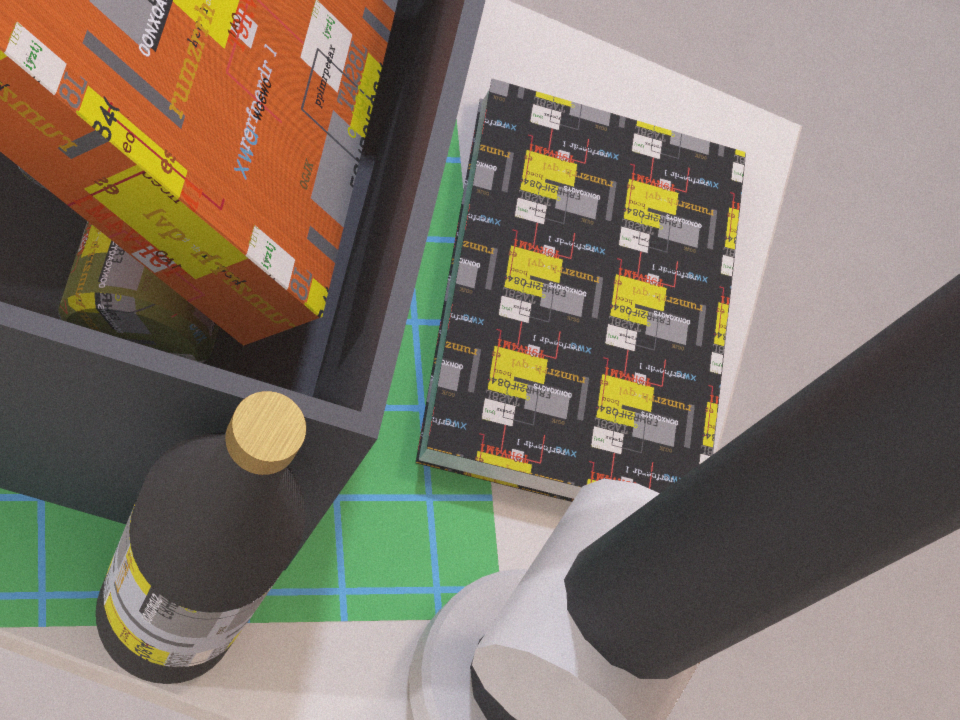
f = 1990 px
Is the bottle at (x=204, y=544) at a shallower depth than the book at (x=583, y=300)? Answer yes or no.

yes

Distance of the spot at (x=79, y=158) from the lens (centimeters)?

It's about 90.0 centimeters away.

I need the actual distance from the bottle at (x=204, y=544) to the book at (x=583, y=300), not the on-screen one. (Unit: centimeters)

Straight line: 38.0 centimeters.

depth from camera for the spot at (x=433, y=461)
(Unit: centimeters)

Depth: 114.0 centimeters.

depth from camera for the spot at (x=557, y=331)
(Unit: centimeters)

116.8 centimeters or so.

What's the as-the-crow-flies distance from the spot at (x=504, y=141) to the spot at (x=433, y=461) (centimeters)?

About 20.6 centimeters, straight-line.

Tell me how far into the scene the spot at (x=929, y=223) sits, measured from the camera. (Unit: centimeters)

Estimated at 232.5 centimeters.

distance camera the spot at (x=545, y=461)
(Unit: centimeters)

The camera is 113.5 centimeters from the spot at (x=545, y=461).

